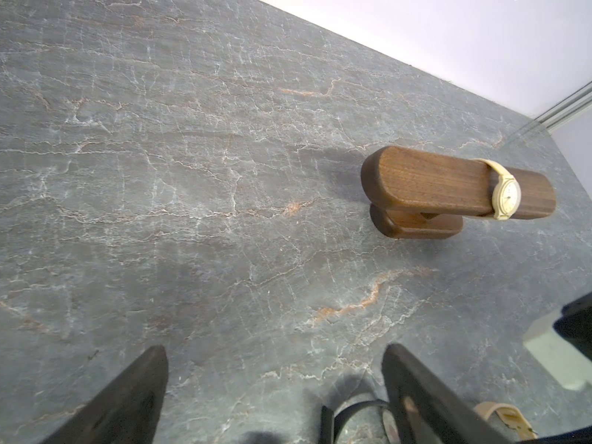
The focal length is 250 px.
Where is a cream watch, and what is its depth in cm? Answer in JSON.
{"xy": [506, 192], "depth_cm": 23.3}
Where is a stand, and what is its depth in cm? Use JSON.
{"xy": [427, 180], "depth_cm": 21.3}
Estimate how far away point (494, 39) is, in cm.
49.5
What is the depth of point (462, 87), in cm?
57.3
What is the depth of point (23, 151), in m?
0.20
